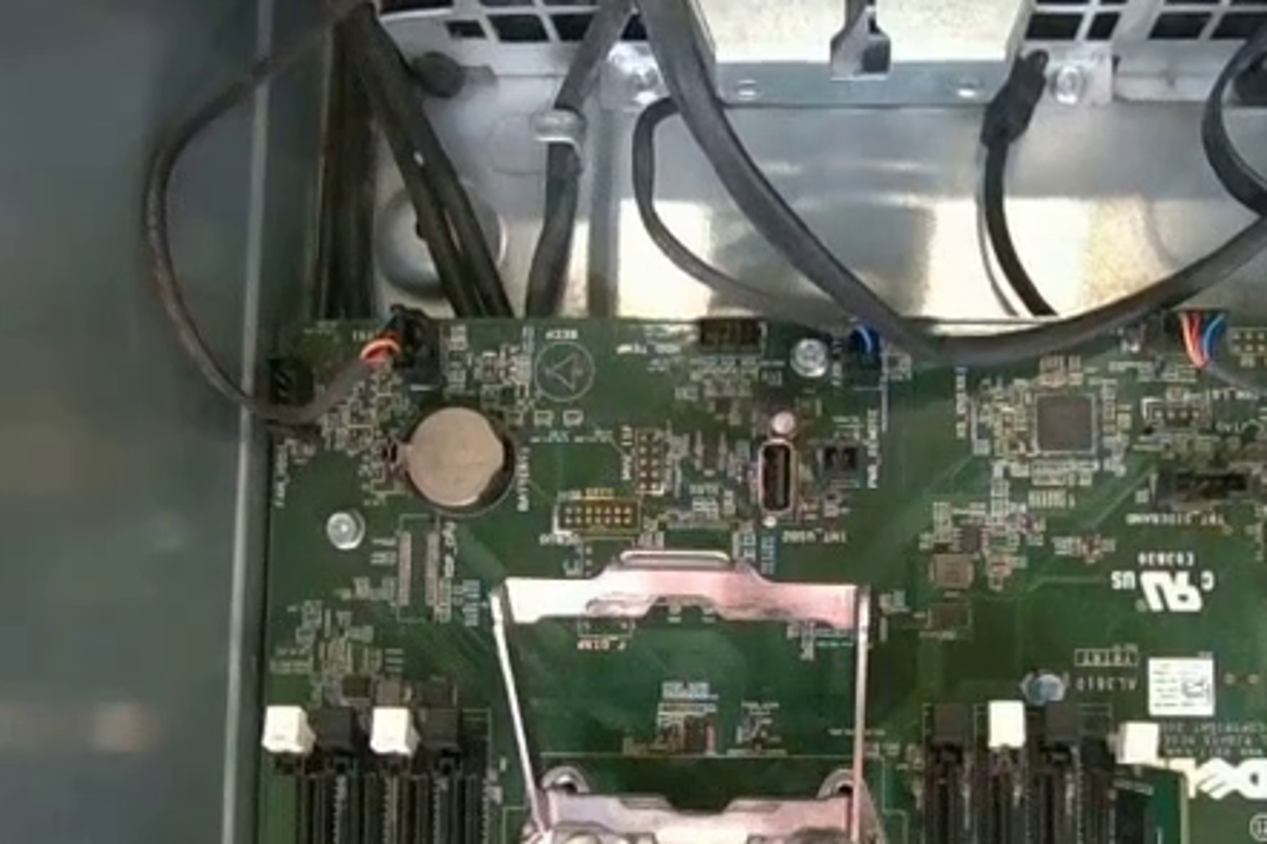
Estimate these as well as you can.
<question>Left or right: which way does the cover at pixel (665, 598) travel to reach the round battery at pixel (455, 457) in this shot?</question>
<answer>left</answer>
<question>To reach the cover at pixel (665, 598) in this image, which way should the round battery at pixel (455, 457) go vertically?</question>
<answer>down</answer>
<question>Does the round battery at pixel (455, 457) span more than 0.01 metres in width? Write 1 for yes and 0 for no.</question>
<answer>1</answer>
